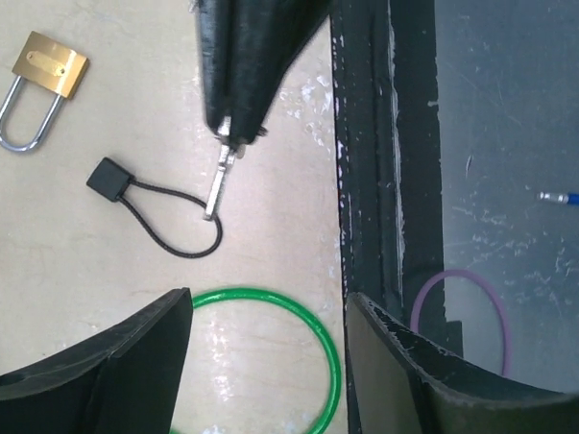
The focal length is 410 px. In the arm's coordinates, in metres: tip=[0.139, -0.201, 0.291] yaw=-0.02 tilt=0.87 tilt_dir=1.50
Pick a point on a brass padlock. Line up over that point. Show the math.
Brass padlock: pixel (39, 91)
Spot straight below the gripper: (262, 263)
Gap right in the picture ≈ -0.222 m
Gap up in the picture ≈ 0.171 m
Picture right, in the arm's axes = (cos(yaw), sin(yaw)) = (cos(-0.02), sin(-0.02)) = (1.000, -0.020)
Picture up, in the arm's axes = (-sin(yaw), cos(yaw)) = (0.020, 1.000)
Move = gap right × picture right + gap up × picture up = -0.222 × (1.000, -0.020) + 0.171 × (0.020, 1.000) = (-0.219, 0.175) m
New position = tip + move = (0.139, -0.201) + (-0.219, 0.175) = (-0.080, -0.026) m
Distance to move = √((-0.219)² + 0.175²) = 0.280 m
Already lined up (within 0.02 m)? 0.280 ≥ 0.02, so no
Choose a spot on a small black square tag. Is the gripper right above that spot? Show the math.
Small black square tag: pixel (107, 178)
Spot straight below the gripper: (262, 263)
Gap right in the picture ≈ -0.150 m
Gap up in the picture ≈ 0.083 m
Picture right, in the arm's axes = (cos(yaw), sin(yaw)) = (cos(-0.02), sin(-0.02)) = (1.000, -0.020)
Picture up, in the arm's axes = (-sin(yaw), cos(yaw)) = (0.020, 1.000)
Move = gap right × picture right + gap up × picture up = -0.150 × (1.000, -0.020) + 0.083 × (0.020, 1.000) = (-0.148, 0.086) m
New position = tip + move = (0.139, -0.201) + (-0.148, 0.086) = (-0.009, -0.115) m
Distance to move = √((-0.148)² + 0.086²) = 0.171 m
Lined up (within 0.02 m)? 0.171 ≥ 0.02, so no
